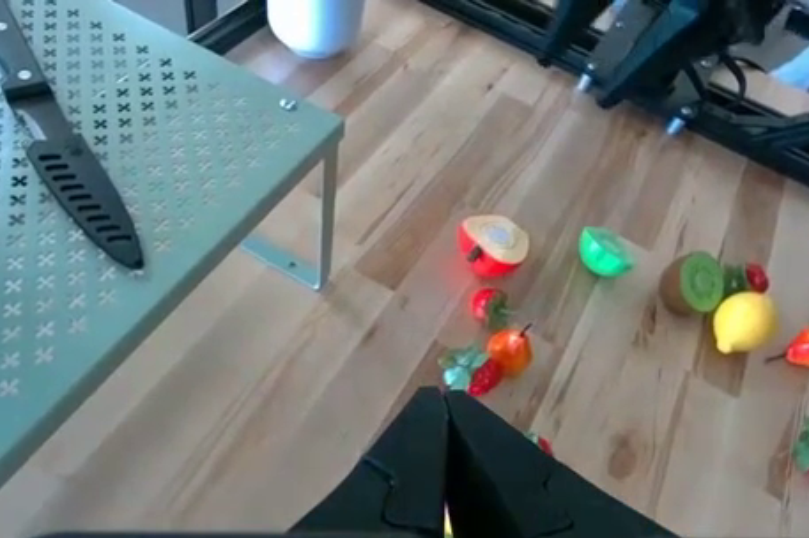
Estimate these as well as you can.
Before the grasp: does the kiwi seen at column 691, row 285 fit within a 8.4 cm grip aperture? (yes/no) Yes
the red fruit seen at column 491, row 372 or the kiwi seen at column 691, row 285 nearer to camera The red fruit, I think.
Length of the straight line joining the lemon seen at column 746, row 312 and the red fruit seen at column 491, row 372? Report lengths in cm. No need to be exact. 21 cm
